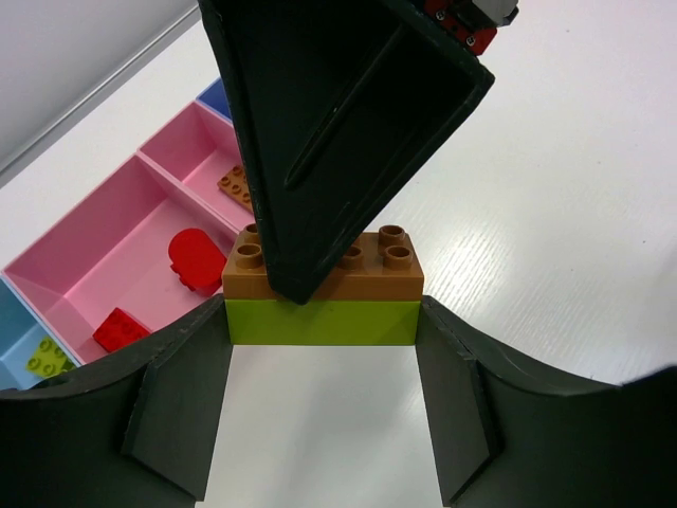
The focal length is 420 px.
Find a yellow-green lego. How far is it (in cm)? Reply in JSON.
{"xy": [257, 322], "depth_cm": 13.6}
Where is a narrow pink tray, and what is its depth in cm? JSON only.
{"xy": [102, 259], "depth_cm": 41.0}
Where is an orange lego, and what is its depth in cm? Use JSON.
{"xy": [379, 269], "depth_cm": 13.4}
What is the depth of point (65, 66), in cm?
51.6
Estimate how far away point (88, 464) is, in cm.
6.3
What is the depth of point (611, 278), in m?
0.36
